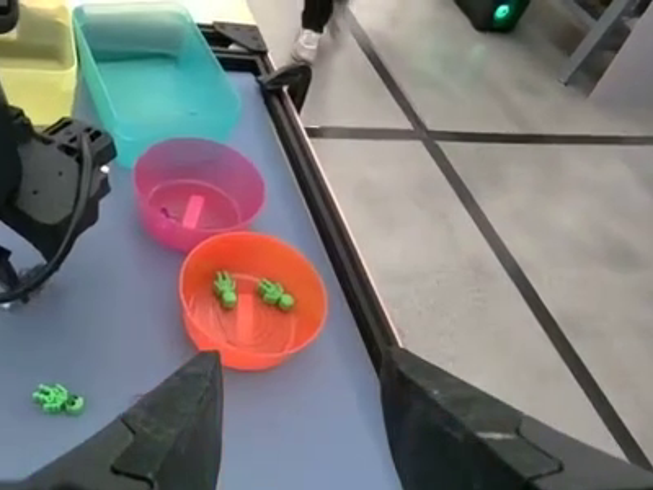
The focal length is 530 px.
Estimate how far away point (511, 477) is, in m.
0.06
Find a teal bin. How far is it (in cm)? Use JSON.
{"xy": [162, 92], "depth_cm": 60.0}
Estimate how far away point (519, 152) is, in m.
2.31
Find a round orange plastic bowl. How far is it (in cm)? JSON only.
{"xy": [257, 334], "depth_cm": 44.1}
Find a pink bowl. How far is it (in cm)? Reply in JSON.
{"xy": [198, 180], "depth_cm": 52.6}
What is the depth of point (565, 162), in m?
2.35
